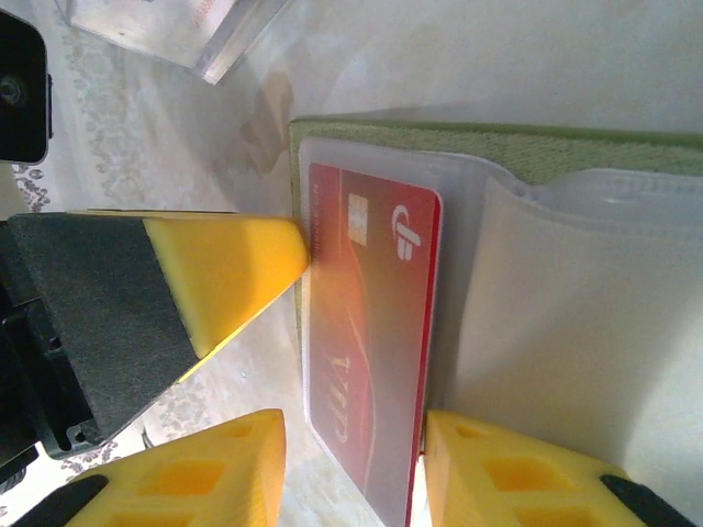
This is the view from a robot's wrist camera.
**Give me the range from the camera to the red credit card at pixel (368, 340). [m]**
0.104 m

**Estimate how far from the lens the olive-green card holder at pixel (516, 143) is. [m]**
0.072 m

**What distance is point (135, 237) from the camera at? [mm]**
97 mm

